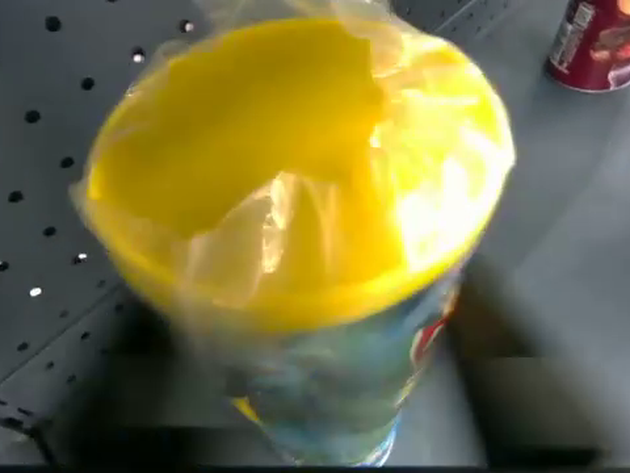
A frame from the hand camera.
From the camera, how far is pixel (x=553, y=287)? I'd estimate 28.0 cm.
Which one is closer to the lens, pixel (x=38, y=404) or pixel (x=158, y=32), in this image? Pretty sure it's pixel (x=158, y=32).
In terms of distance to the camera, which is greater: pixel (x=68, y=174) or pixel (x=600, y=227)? My answer is pixel (x=600, y=227).
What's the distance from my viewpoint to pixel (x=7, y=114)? Maybe 16.2 cm.
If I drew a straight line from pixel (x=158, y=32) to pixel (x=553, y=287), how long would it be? approx 26.5 cm
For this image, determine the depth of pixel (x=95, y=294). That's 23.9 cm.
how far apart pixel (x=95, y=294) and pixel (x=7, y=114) About 11.3 cm apart.
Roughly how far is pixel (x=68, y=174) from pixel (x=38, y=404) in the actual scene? Roughly 14.8 cm in a straight line.
